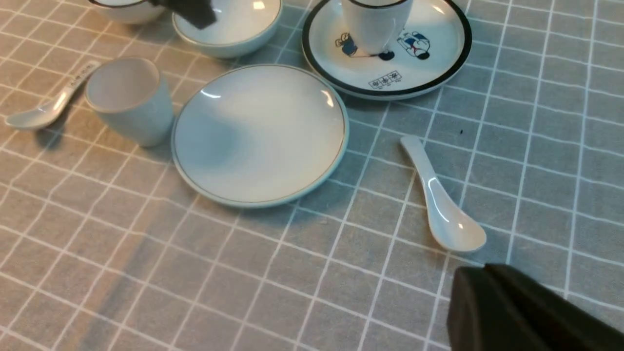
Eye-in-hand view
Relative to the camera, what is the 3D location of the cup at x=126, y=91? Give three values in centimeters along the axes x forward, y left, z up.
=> [42.9, 18.7, 8.9]
